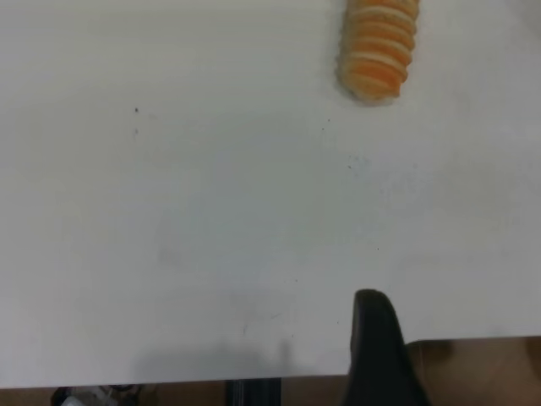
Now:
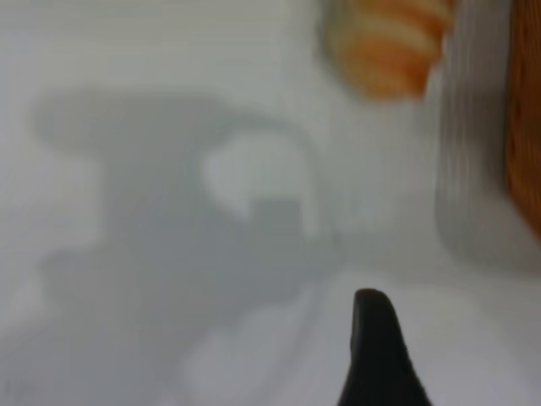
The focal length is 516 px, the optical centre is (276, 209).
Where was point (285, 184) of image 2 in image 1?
[321, 150]
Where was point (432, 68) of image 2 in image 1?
[401, 75]
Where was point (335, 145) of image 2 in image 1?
[350, 128]
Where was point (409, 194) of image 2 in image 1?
[403, 157]
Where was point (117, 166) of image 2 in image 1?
[223, 140]
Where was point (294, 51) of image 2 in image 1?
[322, 79]
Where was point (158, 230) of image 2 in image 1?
[246, 175]
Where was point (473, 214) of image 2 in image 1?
[450, 170]
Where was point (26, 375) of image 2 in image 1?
[169, 255]
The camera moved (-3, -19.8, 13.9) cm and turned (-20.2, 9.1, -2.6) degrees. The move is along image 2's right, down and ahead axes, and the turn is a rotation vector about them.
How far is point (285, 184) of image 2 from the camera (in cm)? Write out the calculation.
Match in image 1: (321, 150)
Lens distortion: small
Without the rotation = (321, 150) rotated by (20.2, -9.1, 2.6) degrees = (246, -50)
Parallax in y = -50 − 184 = -234 px
Pixels from centre = -50 − 209 = -259 px
Depth = (focal length × move down − pixels from centre × move ahead) / parallax = (516 × (-19.8) − (-259) × 13.9) / (-234) = (-10216.8 − (-3600.1)) / (-234) = -6616.7 / (-234) = 28.3 cm
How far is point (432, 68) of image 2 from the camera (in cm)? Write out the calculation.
Match in image 1: (401, 75)
Lens distortion: small
Without the rotation = (401, 75) rotated by (20.2, -9.1, 2.6) degrees = (341, -136)
Parallax in y = -136 − 68 = -204 px
Pixels from centre = -136 − 209 = -345 px
Depth = (focal length × move down − pixels from centre × move ahead) / parallax = (516 × (-19.8) − (-345) × 13.9) / (-204) = (-10216.8 − (-4795.5)) / (-204) = -5421.3 / (-204) = 26.6 cm
